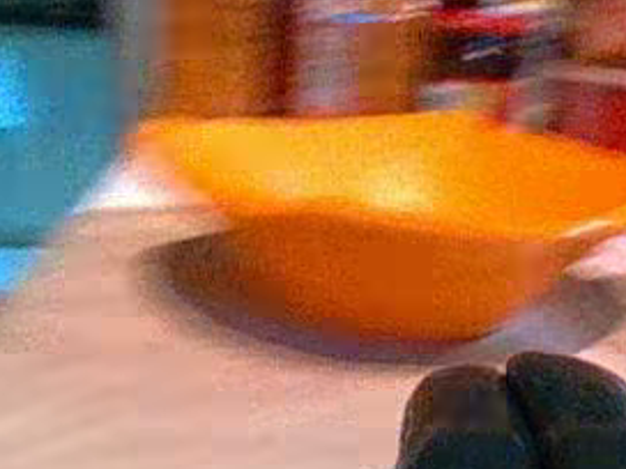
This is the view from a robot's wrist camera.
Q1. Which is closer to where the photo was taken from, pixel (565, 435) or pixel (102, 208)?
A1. pixel (565, 435)

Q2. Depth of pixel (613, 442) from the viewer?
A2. about 2.9 inches

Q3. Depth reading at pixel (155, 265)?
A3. about 15.4 inches

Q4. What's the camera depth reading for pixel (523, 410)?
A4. about 3.4 inches

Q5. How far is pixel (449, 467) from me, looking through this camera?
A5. about 2.8 inches

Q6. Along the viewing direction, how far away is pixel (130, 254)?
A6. about 16.0 inches

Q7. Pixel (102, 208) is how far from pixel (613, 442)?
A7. about 16.7 inches

